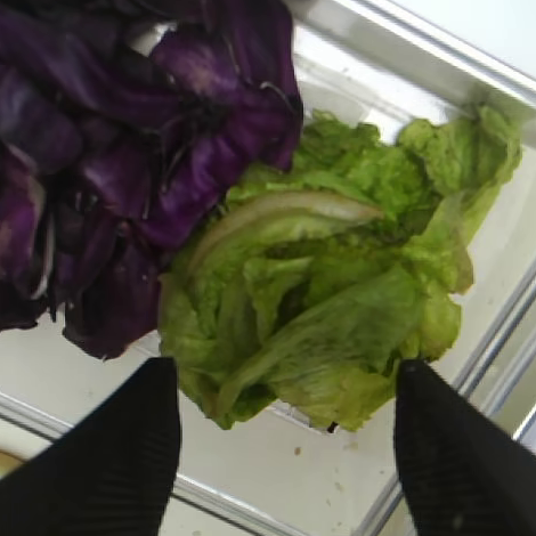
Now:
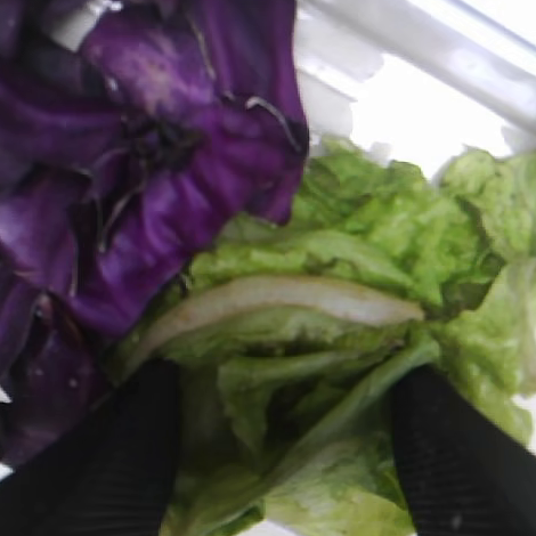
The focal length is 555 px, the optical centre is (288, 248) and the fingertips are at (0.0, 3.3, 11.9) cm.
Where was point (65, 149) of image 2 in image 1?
[145, 116]
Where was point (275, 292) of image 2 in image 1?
[284, 200]
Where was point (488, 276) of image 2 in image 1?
[429, 204]
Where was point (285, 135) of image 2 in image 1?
[286, 105]
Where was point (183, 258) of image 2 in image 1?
[218, 194]
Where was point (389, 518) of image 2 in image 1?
[367, 396]
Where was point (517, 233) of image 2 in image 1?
[450, 176]
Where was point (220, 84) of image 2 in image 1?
[243, 75]
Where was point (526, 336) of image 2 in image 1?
[458, 246]
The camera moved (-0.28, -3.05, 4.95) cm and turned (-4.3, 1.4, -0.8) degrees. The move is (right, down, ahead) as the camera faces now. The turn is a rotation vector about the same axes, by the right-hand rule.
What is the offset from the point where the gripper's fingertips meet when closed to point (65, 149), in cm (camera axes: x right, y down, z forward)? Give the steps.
In image 1: (145, 116)
Lens distortion: small
Corrected for the turn = (145, 116) rotated by (4.3, -1.4, 0.8) degrees = (129, 68)
Parallax in y = 68 - 149 = -81 px
Pixels from centre = 68 - 248 = -180 px
Depth = (focal length · move down - pixels from centre · move ahead) / parallax = (555 · (-3.05) - (-180) · 4.95) / (-81) = (-1692.75 - (-891)) / (-81) = -801.75 / (-81) = 9.9 cm
Right of the camera = (x - centre x) · depth / focal length = (65 - 288) · 9.9 / 555 = -4.0 cm
Down from the camera = (y - centre y) · depth / focal length = (149 - 248) · 9.9 / 555 = -1.8 cm
Offset = (right, down, depth) - fingertips = (-4.0, -1.8, 9.9) - (0.0, 3.3, 11.9) = (-4.0, -5.1, -2.0) cm
Between the fingers? no
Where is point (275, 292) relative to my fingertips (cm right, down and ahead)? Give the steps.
In image 1: (284, 200)
Lens distortion: small
Corrected for the turn = (284, 200) rotated by (4.3, -1.4, 0.8) degrees = (271, 158)
Parallax in y = 158 - 292 = -134 px
Pixels from centre = 158 - 248 = -90 px
Depth = (focal length · move down - pixels from centre · move ahead) / parallax = (555 · (-3.05) - (-90) · 4.95) / (-134) = (-1692.75 - (-445.5)) / (-134) = -1247.25 / (-134) = 9.3 cm
Right of the camera = (x - centre x) · depth / focal length = (275 - 288) · 9.3 / 555 = -0.2 cm
Down from the camera = (y - centre y) · depth / focal length = (292 - 248) · 9.3 / 555 = 0.7 cm
Offset = (right, down, depth) - fingertips = (-0.2, 0.7, 9.3) - (0.0, 3.3, 11.9) = (-0.2, -2.6, -2.6) cm
Between the fingers? no
